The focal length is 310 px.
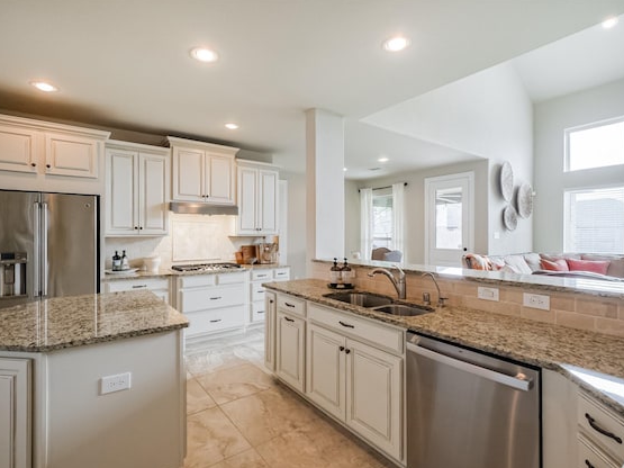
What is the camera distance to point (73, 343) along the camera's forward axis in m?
1.32

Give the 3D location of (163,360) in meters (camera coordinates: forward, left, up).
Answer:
(1.59, 0.79, -0.67)

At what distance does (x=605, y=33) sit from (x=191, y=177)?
7.06m

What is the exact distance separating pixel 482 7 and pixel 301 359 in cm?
257

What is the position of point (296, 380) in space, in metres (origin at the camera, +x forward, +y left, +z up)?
(2.48, 0.13, -1.18)

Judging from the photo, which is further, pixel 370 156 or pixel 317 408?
pixel 370 156

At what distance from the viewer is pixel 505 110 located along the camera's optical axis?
6109 millimetres

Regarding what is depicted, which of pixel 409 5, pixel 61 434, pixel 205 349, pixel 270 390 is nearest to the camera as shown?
pixel 61 434

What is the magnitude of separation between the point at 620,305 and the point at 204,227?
421 centimetres

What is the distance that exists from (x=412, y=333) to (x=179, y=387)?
50.6 inches

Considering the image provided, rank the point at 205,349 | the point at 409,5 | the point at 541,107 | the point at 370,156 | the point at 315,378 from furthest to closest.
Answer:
the point at 541,107
the point at 370,156
the point at 205,349
the point at 315,378
the point at 409,5

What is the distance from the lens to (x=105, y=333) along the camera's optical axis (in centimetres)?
142

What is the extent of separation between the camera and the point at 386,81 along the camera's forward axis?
2.69 meters

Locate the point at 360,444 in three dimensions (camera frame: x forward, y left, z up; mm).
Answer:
(2026, -310, -1372)

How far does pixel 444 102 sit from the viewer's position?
4.75 m

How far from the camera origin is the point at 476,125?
5.35m

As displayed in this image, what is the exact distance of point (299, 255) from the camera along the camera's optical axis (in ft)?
21.4

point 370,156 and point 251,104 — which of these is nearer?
point 251,104

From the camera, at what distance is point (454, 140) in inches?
193

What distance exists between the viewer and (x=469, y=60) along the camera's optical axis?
240cm

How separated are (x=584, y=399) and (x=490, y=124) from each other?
5.70m

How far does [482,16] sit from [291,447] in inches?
114

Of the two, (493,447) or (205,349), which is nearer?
(493,447)
